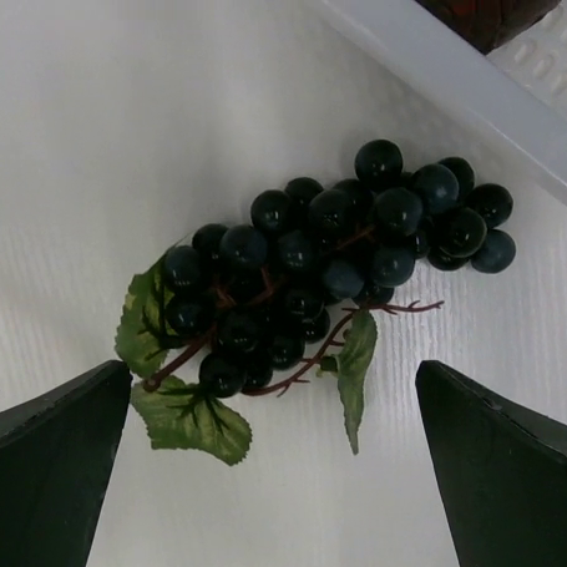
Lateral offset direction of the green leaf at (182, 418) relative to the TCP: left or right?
left

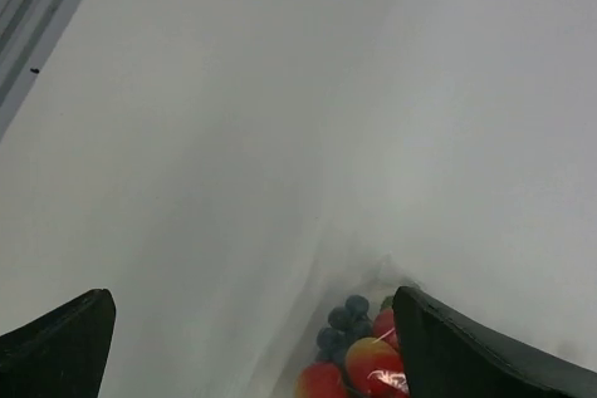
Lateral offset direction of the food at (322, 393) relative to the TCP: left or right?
right

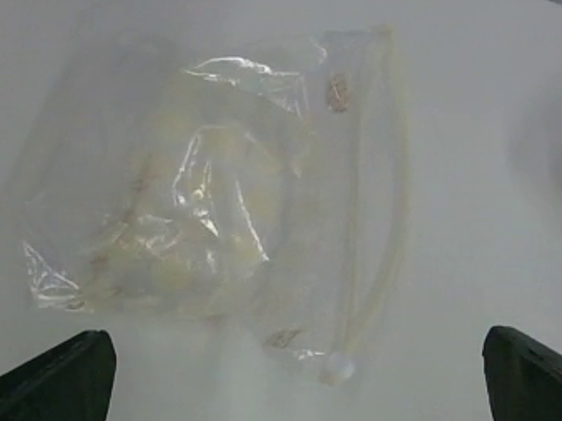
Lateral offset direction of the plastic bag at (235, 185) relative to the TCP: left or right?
left

